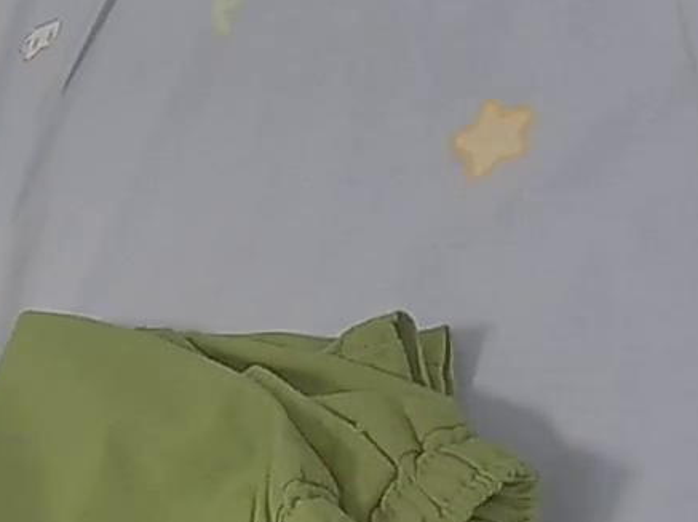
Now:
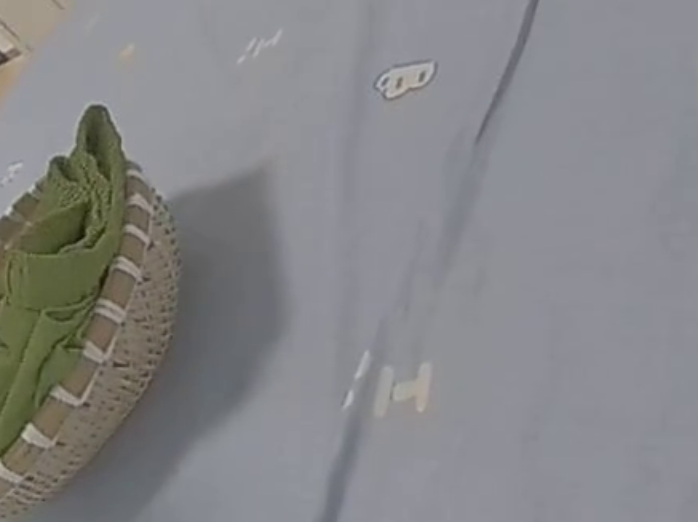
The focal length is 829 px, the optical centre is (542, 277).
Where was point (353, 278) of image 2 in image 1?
out of view
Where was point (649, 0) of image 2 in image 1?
out of view
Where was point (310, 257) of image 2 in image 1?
out of view
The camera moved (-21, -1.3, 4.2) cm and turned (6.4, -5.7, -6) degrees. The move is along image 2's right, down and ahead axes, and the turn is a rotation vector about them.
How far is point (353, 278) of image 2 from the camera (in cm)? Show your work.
In image 1: out of view, so can't triangulate
Estimated depth: about 46.7 cm
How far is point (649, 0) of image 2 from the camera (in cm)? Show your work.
In image 1: out of view, so can't triangulate
Estimated depth: about 49.2 cm
